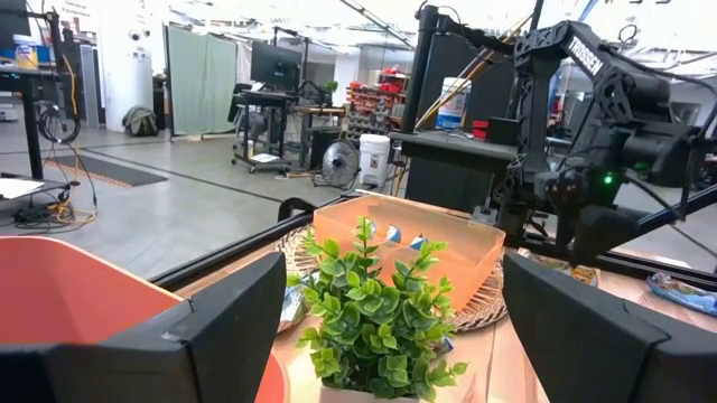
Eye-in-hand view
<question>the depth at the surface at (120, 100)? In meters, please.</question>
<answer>4.433 m</answer>
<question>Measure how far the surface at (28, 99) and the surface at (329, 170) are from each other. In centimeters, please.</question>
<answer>240.9 cm</answer>
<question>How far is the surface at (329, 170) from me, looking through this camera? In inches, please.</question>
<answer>151.6 in</answer>
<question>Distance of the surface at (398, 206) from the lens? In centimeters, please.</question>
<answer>69.7 cm</answer>
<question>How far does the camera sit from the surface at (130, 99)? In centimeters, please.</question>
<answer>447.7 cm</answer>
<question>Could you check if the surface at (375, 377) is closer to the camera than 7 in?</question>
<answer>no</answer>
